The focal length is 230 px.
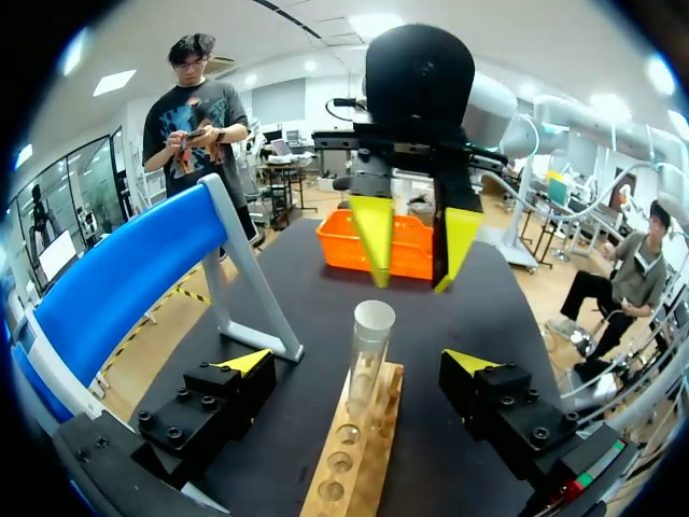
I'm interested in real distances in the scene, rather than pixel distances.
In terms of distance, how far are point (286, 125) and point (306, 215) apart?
371.8 centimetres

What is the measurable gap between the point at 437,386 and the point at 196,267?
230.3 cm

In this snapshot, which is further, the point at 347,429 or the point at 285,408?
the point at 285,408

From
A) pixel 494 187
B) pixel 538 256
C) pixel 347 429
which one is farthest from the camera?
pixel 494 187

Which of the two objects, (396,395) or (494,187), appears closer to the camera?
(396,395)

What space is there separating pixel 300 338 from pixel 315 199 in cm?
323.0

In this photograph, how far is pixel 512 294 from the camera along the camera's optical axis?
0.456 meters

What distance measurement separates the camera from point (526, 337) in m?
0.348

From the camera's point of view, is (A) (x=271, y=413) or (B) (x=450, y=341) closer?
(A) (x=271, y=413)

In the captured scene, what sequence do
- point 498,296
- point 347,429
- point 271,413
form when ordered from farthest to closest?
point 498,296, point 271,413, point 347,429

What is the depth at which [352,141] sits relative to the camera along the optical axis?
134 mm

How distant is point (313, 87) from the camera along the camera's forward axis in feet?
13.371

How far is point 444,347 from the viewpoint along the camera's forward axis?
1.140 feet

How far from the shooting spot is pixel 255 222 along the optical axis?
98.38 inches

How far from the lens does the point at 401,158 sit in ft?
0.458

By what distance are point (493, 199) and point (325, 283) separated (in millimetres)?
4841

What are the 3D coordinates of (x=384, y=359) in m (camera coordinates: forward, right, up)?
(0.332, 0.045, -0.138)

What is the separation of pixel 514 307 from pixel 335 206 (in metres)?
2.899

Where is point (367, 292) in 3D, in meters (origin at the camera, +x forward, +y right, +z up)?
(0.462, 0.025, -0.046)

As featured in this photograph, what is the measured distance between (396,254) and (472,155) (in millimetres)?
346

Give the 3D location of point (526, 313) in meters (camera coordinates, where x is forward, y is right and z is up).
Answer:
(0.401, 0.385, -0.100)

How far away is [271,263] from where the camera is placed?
0.538 meters

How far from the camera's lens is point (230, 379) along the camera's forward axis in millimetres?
62
